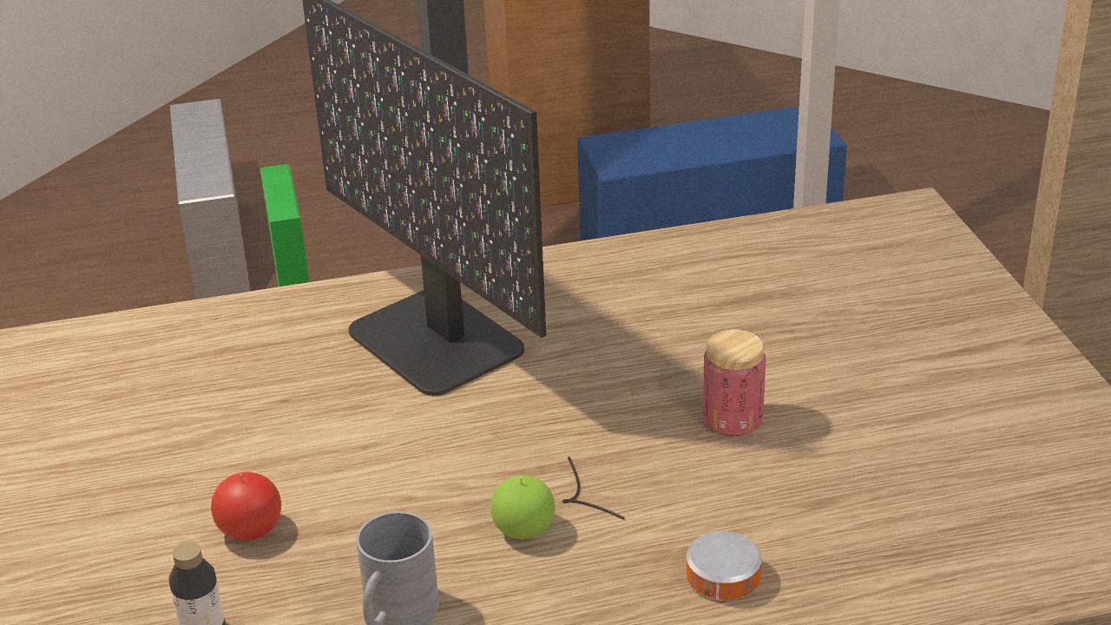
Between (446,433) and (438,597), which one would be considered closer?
(438,597)

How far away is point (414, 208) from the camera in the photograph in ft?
7.041

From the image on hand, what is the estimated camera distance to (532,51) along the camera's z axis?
387.9 cm

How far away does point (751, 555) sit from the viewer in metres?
1.819

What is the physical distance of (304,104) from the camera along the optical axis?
466.2cm

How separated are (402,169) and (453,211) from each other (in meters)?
0.115

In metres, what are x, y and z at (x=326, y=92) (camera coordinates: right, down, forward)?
(-0.315, -0.303, 2.222)

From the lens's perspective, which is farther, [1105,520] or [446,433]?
[446,433]

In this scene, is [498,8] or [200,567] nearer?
[200,567]

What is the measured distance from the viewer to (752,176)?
12.242ft

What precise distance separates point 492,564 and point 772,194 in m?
2.067

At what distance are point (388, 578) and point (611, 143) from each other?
85.68 inches

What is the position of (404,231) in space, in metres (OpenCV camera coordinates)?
(-0.205, -0.110, 2.193)

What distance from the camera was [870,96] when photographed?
4584 millimetres

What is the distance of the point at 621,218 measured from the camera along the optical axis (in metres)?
3.708

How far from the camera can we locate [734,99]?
4598 mm

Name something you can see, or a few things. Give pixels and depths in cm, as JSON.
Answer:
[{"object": "mug", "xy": [401, 579], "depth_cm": 174.2}]

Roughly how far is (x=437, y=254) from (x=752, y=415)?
18.47 inches
